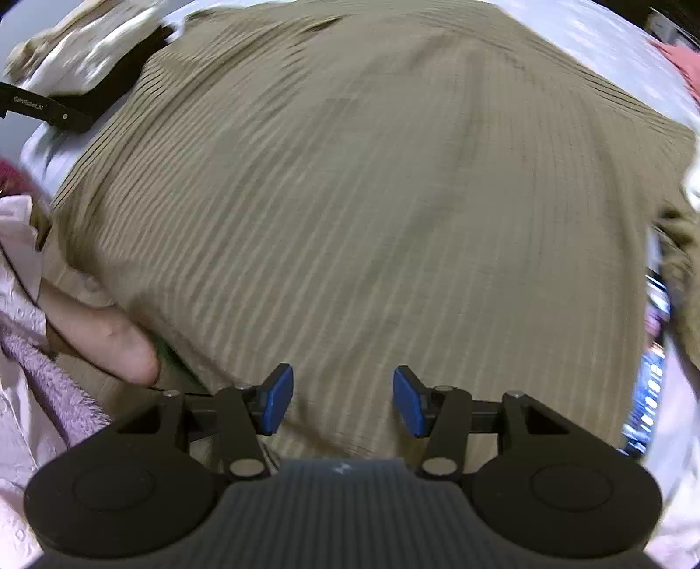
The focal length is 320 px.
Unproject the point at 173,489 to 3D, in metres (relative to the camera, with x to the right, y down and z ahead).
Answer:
(-0.031, 0.035, 0.045)

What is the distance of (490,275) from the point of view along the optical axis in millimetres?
210

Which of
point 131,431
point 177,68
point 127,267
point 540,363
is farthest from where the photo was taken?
point 177,68

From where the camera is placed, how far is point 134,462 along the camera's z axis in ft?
0.16

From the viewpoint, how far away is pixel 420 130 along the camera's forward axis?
253 millimetres

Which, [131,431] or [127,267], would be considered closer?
[131,431]

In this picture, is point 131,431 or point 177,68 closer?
point 131,431

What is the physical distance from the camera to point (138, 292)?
0.23 metres

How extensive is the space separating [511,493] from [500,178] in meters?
0.25

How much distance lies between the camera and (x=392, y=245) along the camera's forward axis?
0.22 meters

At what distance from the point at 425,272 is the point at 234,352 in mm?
137

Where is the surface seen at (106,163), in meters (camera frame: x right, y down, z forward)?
(-0.274, -0.150, 0.279)

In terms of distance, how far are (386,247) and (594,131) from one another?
306mm

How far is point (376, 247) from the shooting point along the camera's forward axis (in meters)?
0.22

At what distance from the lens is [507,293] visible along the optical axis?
8.10 inches

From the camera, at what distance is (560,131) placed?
0.26m

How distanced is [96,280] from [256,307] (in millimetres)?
196

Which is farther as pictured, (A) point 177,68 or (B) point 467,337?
(A) point 177,68

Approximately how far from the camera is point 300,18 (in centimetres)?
37.3

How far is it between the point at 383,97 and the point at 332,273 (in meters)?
0.19

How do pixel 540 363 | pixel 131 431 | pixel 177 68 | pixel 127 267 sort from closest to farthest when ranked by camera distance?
pixel 131 431, pixel 540 363, pixel 127 267, pixel 177 68

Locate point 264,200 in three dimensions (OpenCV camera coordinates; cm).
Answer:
(-6.3, -7.2, 23.9)

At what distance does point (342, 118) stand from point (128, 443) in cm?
28.7
